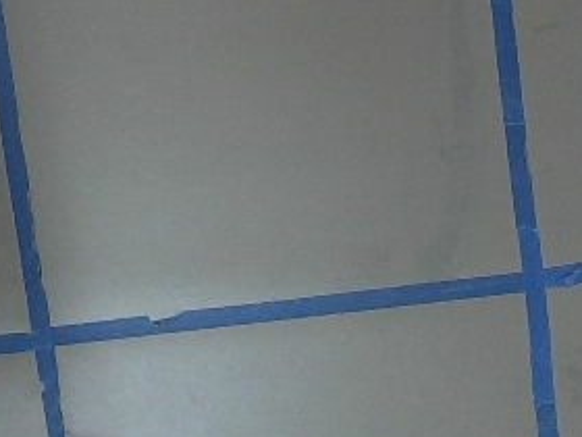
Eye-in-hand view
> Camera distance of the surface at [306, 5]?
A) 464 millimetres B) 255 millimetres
A
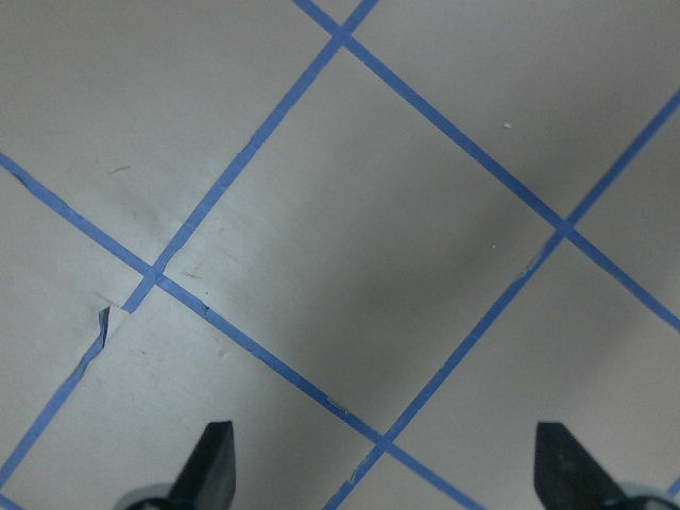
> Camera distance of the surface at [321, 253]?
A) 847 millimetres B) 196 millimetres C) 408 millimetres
C
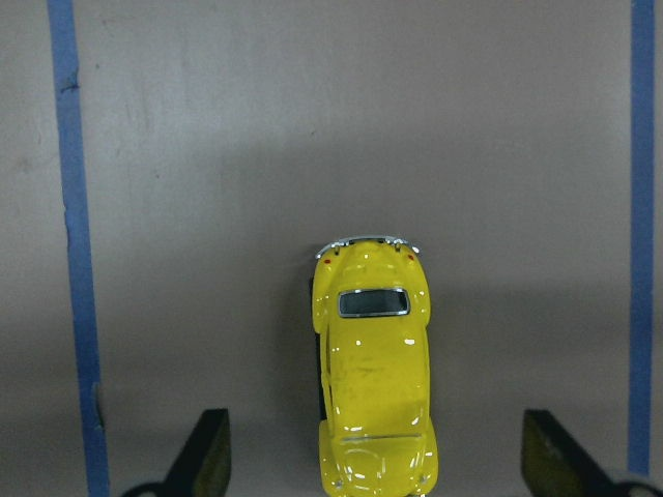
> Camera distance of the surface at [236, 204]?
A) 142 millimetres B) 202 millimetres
B
